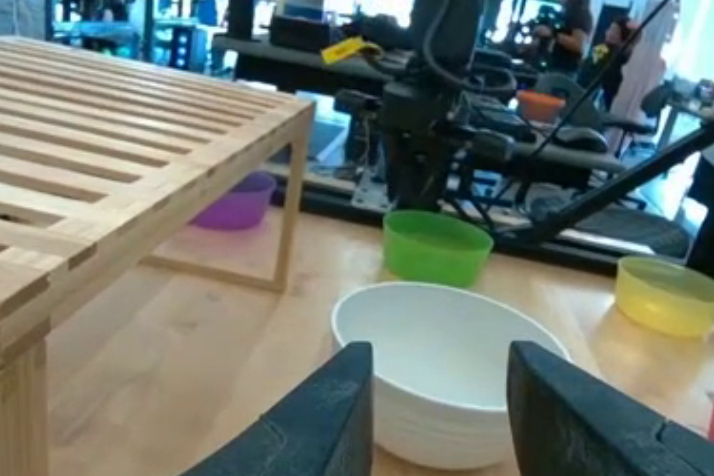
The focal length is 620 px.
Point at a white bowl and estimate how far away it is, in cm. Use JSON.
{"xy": [440, 332], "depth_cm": 42.9}
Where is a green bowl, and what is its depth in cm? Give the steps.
Location: (435, 248)
Endpoints: (386, 241), (485, 255)
Size in pixels = √((485 − 386)² + (255 − 241)²) = 100 px
True size ≈ 10.0 cm
Distance from the camera = focal length × true size ÷ size in pixels = 620 × 10.0 ÷ 100 = 62.0 cm
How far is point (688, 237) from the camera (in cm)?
85.9
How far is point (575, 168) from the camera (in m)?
1.169
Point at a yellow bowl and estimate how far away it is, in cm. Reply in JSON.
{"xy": [669, 296], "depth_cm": 62.5}
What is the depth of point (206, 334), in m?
0.456
